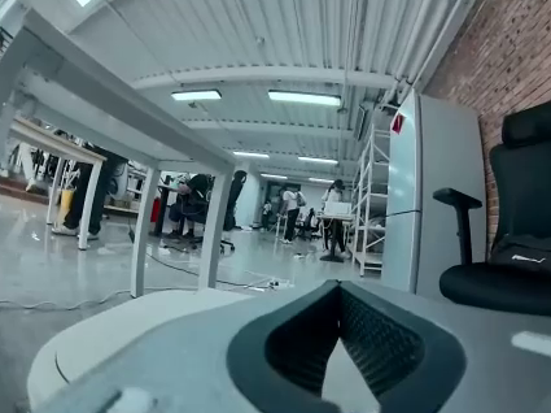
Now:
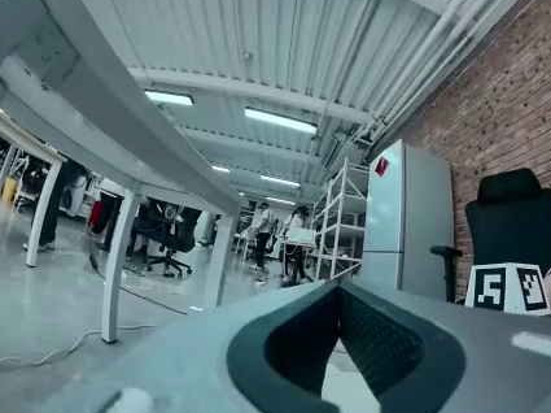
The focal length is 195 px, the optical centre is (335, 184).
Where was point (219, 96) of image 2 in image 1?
[244, 85]
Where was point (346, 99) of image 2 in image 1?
[366, 64]
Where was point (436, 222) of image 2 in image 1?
[461, 179]
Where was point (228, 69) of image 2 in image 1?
[246, 57]
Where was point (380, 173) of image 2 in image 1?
[397, 131]
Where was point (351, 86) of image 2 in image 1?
[368, 50]
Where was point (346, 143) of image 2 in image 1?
[375, 111]
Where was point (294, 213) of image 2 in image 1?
[331, 188]
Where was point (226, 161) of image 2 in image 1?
[265, 148]
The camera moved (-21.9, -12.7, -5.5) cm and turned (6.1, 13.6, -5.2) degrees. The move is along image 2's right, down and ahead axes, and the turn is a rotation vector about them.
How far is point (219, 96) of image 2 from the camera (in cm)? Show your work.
Match in image 1: (244, 85)
Lens distortion: too large to triangulate
Depth ≈ 300.0 cm
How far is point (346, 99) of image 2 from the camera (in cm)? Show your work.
Match in image 1: (366, 64)
Lens distortion: too large to triangulate
Depth ≈ 288.9 cm
